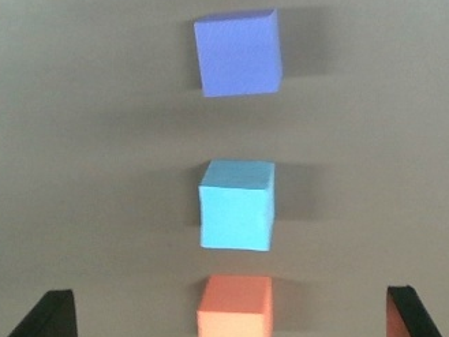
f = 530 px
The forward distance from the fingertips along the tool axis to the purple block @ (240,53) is 25.7 cm.
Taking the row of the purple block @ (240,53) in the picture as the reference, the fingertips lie below it.
